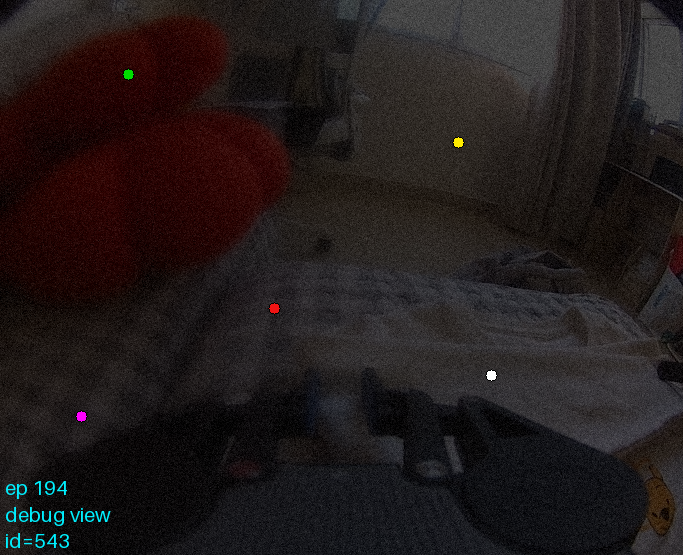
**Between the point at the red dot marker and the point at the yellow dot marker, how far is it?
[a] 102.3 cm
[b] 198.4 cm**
[b] 198.4 cm

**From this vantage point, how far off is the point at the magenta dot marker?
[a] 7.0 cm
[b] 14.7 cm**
[b] 14.7 cm

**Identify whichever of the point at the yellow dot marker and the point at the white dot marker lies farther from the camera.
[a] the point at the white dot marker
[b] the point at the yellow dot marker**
[b] the point at the yellow dot marker

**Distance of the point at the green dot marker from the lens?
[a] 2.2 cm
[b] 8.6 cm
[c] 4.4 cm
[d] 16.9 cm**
[d] 16.9 cm

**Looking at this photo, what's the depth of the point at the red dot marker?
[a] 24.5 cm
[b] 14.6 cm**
[a] 24.5 cm

